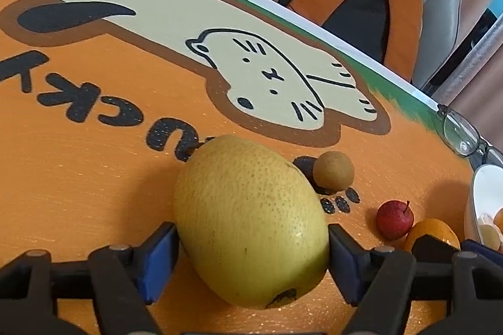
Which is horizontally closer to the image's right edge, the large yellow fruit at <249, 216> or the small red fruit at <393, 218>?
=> the small red fruit
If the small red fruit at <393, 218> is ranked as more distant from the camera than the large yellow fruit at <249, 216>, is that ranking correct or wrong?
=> correct
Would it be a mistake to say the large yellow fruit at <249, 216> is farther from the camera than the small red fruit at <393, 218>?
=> yes
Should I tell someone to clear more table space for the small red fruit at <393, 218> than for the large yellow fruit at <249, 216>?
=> no
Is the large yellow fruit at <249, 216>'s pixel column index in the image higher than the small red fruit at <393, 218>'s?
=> no
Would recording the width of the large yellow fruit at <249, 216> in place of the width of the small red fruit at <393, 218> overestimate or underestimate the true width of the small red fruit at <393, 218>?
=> overestimate
